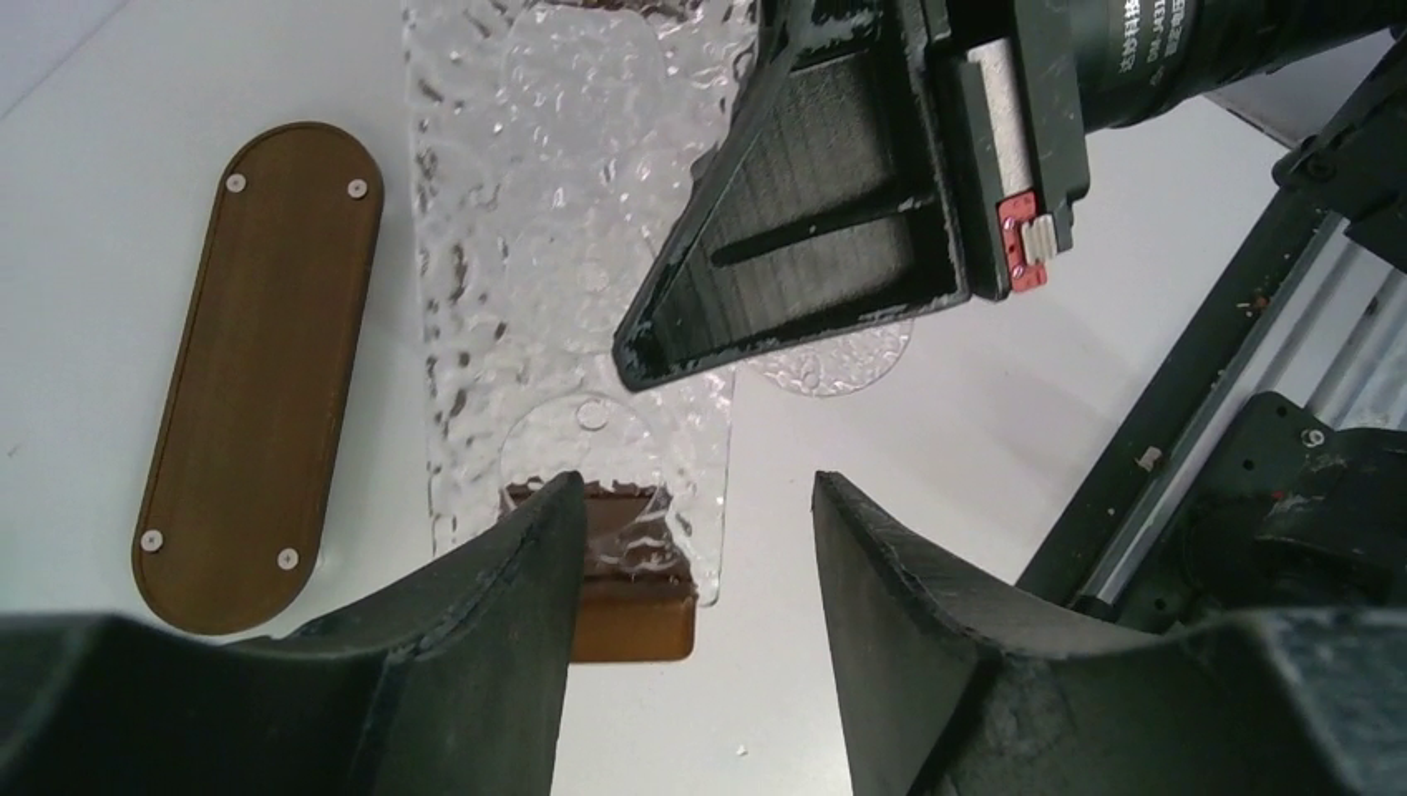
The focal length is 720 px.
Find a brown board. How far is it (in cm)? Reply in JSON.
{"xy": [226, 534], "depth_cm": 39.3}
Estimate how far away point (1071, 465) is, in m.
0.43
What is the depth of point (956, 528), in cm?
41.9
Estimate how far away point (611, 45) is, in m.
0.15
